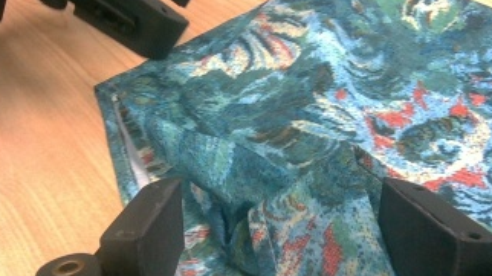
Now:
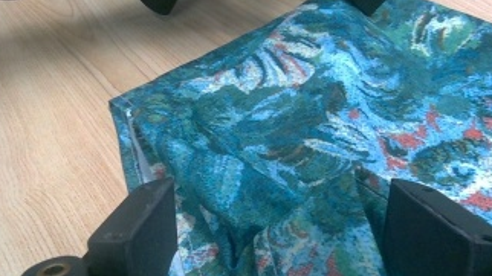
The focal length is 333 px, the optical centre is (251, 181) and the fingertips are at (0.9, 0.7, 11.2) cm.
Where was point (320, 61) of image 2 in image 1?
[306, 41]
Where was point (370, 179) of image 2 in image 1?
[364, 158]
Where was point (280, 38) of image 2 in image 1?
[266, 19]
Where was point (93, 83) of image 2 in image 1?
[68, 71]
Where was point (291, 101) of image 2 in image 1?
[278, 84]
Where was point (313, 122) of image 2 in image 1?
[301, 104]
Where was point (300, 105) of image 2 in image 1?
[287, 89]
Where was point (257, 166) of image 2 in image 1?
[247, 146]
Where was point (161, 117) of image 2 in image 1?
[148, 99]
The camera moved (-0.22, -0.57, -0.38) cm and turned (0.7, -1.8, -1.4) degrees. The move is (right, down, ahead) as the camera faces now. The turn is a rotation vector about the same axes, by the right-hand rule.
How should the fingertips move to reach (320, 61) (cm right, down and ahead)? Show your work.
Match in image 1: (306, 41)
Lens distortion: small
Corrected for the turn = (306, 41) rotated by (-0.7, 1.8, 1.4) degrees = (320, 46)
Disparity in y = 46 - 61 = -15 px
Pixels from centre = 46 - 181 = -135 px
Depth = (focal length × move down - pixels from centre × move ahead) / disparity = (333 × (-0.57) - (-135) × (-0.38)) / (-15) = (-189.81 - 51.3) / (-15) = -241.11 / (-15) = 16.1 cm
Right of the camera = (x - centre x) × depth / focal length = (320 - 251) × 16.1 / 333 = 3.3 cm
Down from the camera = (y - centre y) × depth / focal length = (61 - 181) × 16.1 / 333 = -5.8 cm
From the fingertips = (right, down, depth) - fingertips = (3.3, -5.8, 16.1) - (0.9, 0.7, 11.2) = (2.4, -6.5, 4.9) cm
Between the fingers? no
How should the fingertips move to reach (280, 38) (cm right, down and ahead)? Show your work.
Match in image 1: (266, 19)
Lens distortion: small
Corrected for the turn = (266, 19) rotated by (-0.7, 1.8, 1.4) degrees = (280, 24)
Disparity in y = 24 - 38 = -14 px
Pixels from centre = 24 - 181 = -157 px
Depth = (focal length × move down - pixels from centre × move ahead) / disparity = (333 × (-0.57) - (-157) × (-0.38)) / (-14) = (-189.81 - 59.66) / (-14) = -249.47 / (-14) = 17.8 cm
Right of the camera = (x - centre x) × depth / focal length = (280 - 251) × 17.8 / 333 = 1.6 cm
Down from the camera = (y - centre y) × depth / focal length = (38 - 181) × 17.8 / 333 = -7.6 cm
From the fingertips = (right, down, depth) - fingertips = (1.6, -7.6, 17.8) - (0.9, 0.7, 11.2) = (0.7, -8.3, 6.6) cm
Between the fingers? no
